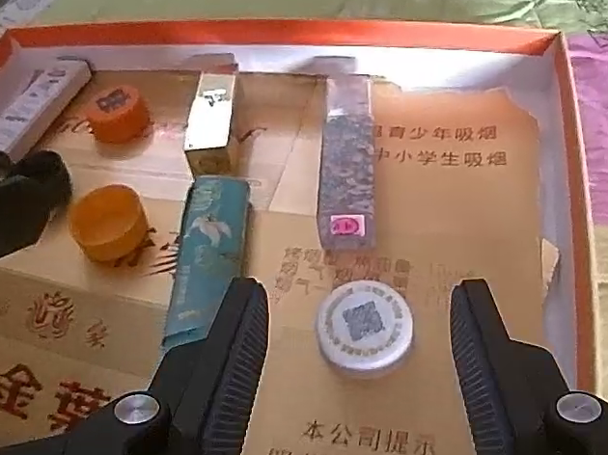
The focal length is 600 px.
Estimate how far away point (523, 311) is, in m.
0.186
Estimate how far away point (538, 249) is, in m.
0.202
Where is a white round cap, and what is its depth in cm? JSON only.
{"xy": [361, 322], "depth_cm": 17.3}
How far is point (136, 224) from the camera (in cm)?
20.9
